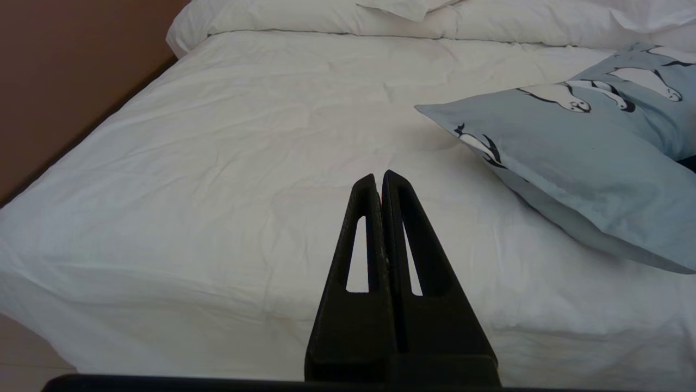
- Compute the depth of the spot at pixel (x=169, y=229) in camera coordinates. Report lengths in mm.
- It's 452mm away.
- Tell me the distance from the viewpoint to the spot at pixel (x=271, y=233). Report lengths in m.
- The depth is 0.45m.
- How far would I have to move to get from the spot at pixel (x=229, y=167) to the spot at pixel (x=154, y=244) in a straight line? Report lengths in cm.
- I get 16cm.
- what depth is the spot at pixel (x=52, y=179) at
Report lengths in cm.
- 51cm, roughly.
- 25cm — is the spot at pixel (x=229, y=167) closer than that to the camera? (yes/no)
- No
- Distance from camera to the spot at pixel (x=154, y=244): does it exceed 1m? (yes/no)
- No
